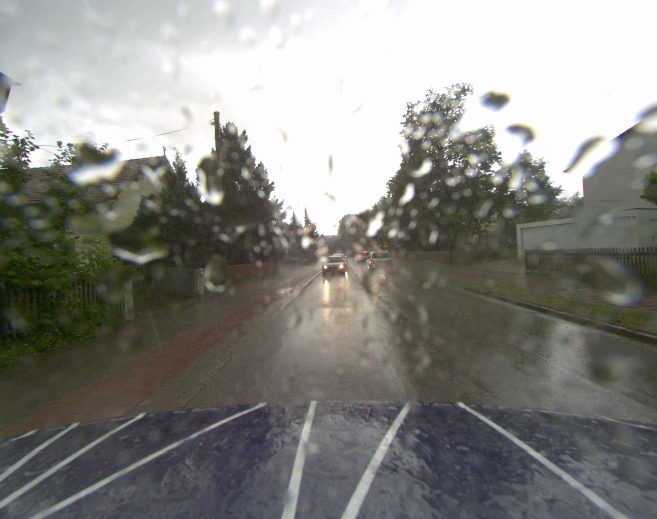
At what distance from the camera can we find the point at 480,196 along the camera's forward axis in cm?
2389

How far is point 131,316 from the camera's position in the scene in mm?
6408

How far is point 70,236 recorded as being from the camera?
5.35m

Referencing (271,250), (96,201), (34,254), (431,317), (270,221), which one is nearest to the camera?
(34,254)

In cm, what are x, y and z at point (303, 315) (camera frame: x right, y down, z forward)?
(-73, 156, 791)

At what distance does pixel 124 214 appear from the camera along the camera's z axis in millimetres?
13286

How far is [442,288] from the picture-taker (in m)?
12.5

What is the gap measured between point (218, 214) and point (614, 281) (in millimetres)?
14353

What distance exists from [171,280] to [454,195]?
24.4 m

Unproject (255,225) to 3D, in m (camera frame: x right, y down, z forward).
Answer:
(-5.46, -2.49, 20.84)

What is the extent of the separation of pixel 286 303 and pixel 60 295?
5.99 meters

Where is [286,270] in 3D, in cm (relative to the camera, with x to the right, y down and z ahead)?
(-410, 110, 2704)

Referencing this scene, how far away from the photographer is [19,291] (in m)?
4.20

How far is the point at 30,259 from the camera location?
4.54 meters

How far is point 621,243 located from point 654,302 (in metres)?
11.0

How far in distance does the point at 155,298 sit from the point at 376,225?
43.8 metres

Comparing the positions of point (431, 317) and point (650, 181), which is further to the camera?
point (650, 181)

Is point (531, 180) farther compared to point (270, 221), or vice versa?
point (531, 180)

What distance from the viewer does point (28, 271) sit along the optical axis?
15.0 feet

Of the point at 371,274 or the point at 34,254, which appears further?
the point at 371,274

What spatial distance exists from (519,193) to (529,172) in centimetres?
162

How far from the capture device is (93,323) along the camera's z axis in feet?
17.7

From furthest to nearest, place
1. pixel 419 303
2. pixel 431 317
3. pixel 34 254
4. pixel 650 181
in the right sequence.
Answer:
pixel 650 181
pixel 419 303
pixel 431 317
pixel 34 254
